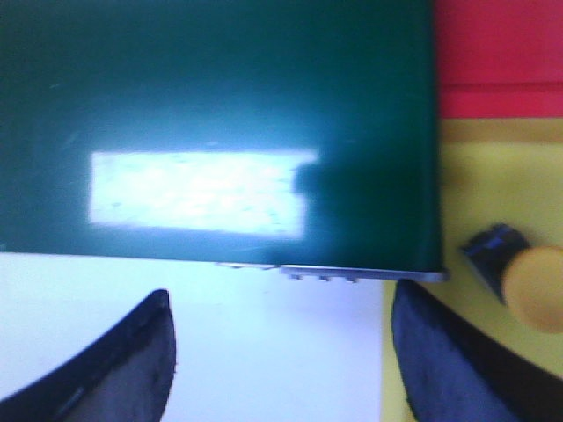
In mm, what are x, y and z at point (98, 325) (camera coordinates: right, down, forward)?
(-133, 89, 311)

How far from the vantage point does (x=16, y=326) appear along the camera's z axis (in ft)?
1.045

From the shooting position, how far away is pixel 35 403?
6.7cm

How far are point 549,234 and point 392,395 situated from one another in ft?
0.456

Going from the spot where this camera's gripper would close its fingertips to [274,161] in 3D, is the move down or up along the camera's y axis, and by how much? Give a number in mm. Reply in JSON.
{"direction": "up", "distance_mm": 52}

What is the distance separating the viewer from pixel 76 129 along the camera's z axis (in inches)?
9.08

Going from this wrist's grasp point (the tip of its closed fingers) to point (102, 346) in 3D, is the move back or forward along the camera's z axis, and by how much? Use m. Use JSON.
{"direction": "back", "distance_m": 0.032}

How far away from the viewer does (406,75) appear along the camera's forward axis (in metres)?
0.206

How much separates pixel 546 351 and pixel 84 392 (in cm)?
28.3

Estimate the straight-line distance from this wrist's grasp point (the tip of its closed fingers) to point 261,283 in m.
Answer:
0.177

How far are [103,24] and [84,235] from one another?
0.111m

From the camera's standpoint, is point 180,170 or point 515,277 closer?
point 515,277

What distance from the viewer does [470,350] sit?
0.263ft

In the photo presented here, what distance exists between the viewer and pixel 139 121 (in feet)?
0.740

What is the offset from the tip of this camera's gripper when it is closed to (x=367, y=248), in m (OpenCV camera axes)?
(0.040, -0.009, 0.094)

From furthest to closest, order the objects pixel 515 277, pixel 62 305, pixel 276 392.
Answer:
pixel 62 305, pixel 276 392, pixel 515 277

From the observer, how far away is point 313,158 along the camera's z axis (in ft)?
0.702

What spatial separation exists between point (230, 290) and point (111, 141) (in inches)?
4.99

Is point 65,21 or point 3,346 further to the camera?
point 3,346

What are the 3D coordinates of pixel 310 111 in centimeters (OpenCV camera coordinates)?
(1.3, -4.5, 21.3)

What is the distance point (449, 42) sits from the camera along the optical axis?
0.868 feet

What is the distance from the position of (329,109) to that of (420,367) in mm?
141

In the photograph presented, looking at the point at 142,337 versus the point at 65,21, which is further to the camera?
the point at 65,21

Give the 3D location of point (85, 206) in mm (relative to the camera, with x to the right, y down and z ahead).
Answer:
(-106, 2, 232)

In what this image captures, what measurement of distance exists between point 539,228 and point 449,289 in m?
0.065

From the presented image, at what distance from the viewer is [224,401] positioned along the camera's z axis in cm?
29.4

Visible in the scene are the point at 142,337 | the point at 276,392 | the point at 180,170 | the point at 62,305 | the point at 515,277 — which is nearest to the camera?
the point at 142,337
